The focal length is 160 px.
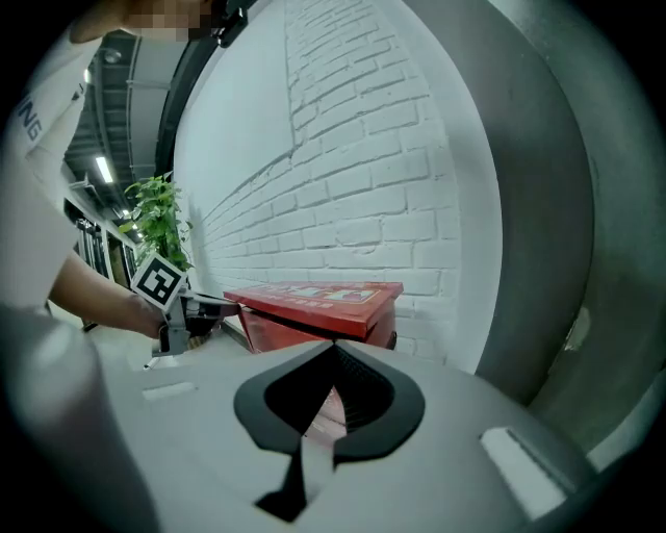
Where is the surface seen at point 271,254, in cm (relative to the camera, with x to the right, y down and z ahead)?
(-24.0, -3.8, 57.6)

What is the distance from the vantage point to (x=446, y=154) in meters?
0.221

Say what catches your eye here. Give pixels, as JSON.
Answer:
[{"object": "box", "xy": [311, 302]}]

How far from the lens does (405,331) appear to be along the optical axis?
0.358 metres

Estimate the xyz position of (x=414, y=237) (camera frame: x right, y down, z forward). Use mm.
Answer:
(165, -55, 300)

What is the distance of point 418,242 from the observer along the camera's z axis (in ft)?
0.976

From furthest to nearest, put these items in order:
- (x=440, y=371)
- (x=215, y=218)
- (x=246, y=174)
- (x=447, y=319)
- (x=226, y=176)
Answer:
(x=215, y=218) → (x=226, y=176) → (x=246, y=174) → (x=447, y=319) → (x=440, y=371)

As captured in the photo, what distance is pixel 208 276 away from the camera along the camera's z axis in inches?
46.84

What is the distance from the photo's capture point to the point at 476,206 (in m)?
0.212

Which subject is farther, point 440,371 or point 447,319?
point 447,319

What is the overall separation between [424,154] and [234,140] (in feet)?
2.632

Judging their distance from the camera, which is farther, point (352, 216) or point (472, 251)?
point (352, 216)

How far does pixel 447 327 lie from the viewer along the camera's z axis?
0.974 feet

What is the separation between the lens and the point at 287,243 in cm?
51.0

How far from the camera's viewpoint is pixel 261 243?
0.594m

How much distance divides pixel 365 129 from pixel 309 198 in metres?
0.224

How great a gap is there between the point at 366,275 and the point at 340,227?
13.6 cm

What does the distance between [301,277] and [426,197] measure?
0.417m
